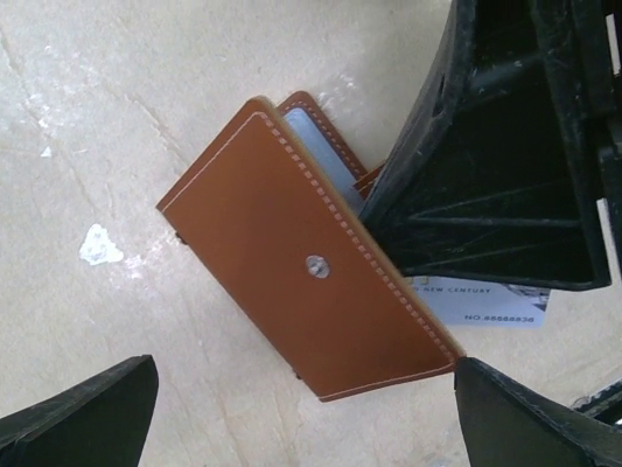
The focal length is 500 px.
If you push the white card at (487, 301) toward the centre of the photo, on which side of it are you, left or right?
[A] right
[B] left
A
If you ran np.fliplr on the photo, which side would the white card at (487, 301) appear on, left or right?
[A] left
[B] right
A
